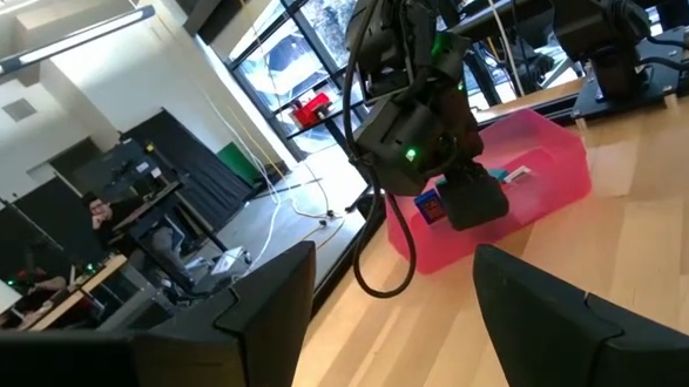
Find the distance between the surface at x=101, y=275 and the camera.
2.58 m.

For this image, determine the depth of the surface at x=29, y=95.
4.20 m.

What's the depth of the surface at x=448, y=333 in this frame?
0.39 m.

Camera-to-surface at x=142, y=157 range?
3.12 m.

From this vantage point, how far off is the surface at x=669, y=51?
0.52 m.

What's the straight distance from the surface at x=448, y=333 over to the surface at x=328, y=305?
0.23 m.

Which of these is closer to the viewer: the surface at x=184, y=129 or the surface at x=328, y=305?
The surface at x=328, y=305.

